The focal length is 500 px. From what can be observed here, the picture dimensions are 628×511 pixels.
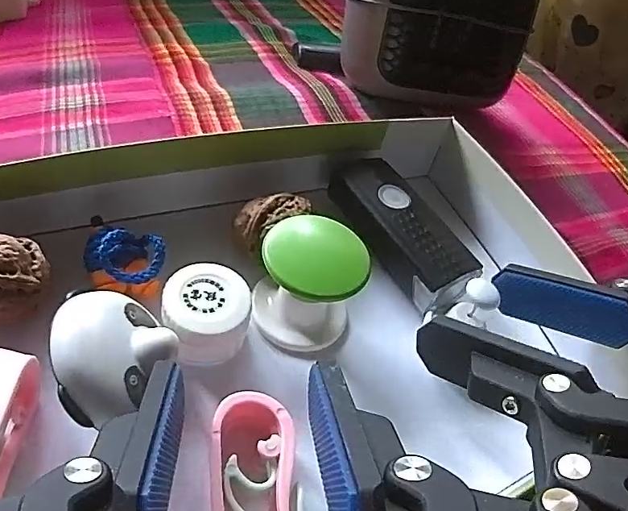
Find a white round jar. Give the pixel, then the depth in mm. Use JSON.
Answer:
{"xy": [206, 300], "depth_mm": 142}

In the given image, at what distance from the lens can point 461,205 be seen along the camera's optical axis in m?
0.222

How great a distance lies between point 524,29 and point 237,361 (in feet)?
0.809

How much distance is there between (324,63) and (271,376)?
0.214 m

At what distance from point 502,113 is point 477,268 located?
0.195 metres

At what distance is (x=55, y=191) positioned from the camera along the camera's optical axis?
0.497 feet

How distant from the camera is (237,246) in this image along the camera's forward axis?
0.597 ft

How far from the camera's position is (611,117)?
763 mm

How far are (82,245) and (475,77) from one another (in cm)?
23.3

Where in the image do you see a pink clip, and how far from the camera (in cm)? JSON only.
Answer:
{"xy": [254, 486], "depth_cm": 11.3}

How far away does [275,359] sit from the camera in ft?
0.511

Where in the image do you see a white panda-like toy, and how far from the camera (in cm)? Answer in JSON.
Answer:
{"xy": [101, 344], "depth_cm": 11.3}

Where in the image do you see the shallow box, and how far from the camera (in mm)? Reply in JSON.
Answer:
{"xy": [117, 174], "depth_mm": 160}

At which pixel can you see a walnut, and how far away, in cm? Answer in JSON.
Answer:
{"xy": [3, 267], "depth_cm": 12.4}

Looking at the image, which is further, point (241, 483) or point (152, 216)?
point (152, 216)

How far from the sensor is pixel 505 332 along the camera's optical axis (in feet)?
0.605

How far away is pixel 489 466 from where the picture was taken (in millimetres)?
146

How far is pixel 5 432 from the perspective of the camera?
9.9cm

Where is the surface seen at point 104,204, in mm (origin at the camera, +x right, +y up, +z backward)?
(-74, 18, -164)

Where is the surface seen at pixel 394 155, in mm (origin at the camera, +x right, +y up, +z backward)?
(36, 44, -217)

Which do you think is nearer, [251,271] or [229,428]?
[229,428]

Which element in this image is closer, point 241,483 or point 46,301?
point 241,483
